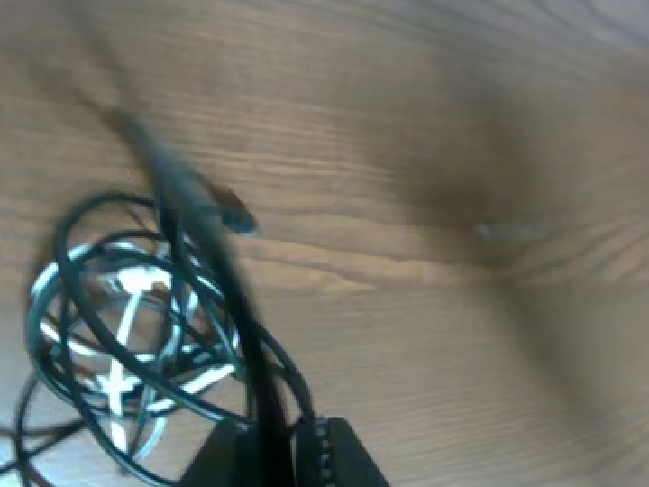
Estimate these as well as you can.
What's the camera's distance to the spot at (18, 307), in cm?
I'd say 29.8 cm.
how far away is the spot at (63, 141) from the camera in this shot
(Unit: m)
Looks like 0.317 m.
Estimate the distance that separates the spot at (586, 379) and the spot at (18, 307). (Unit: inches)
I get 18.4 in.
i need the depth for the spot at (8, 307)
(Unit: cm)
It's about 29.5 cm away.
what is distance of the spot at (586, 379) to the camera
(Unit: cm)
Depth: 53.5 cm.
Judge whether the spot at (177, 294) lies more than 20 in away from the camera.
No
